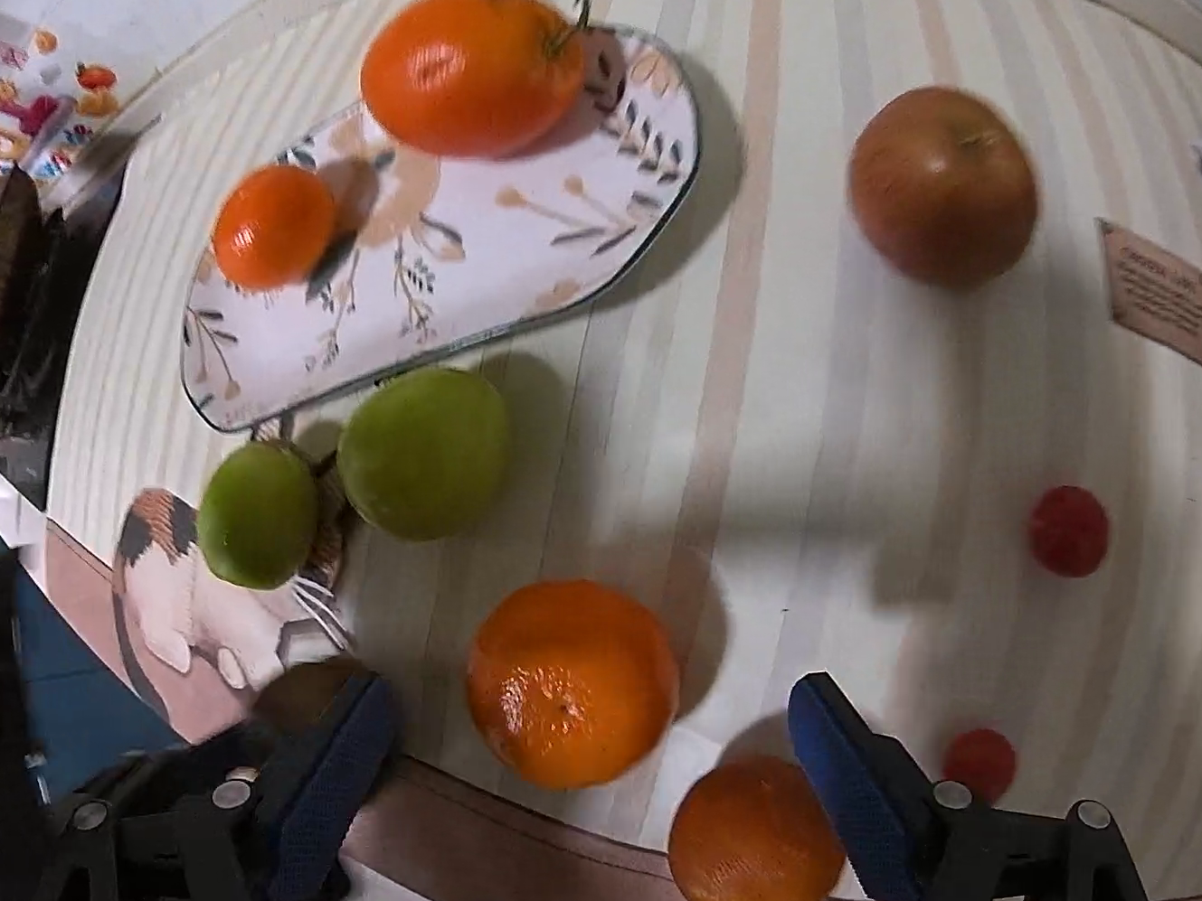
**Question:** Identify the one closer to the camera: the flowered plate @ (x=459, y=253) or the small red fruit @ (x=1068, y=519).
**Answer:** The small red fruit.

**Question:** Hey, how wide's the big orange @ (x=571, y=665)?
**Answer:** About 6.1 centimeters, judging by the image.

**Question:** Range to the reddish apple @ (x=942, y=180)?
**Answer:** The depth is 10.2 centimeters.

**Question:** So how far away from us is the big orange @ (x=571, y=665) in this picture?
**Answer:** Close to 14.3 centimeters.

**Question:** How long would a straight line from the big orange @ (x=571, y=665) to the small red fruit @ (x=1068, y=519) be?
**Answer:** Looks like 15.5 centimeters.

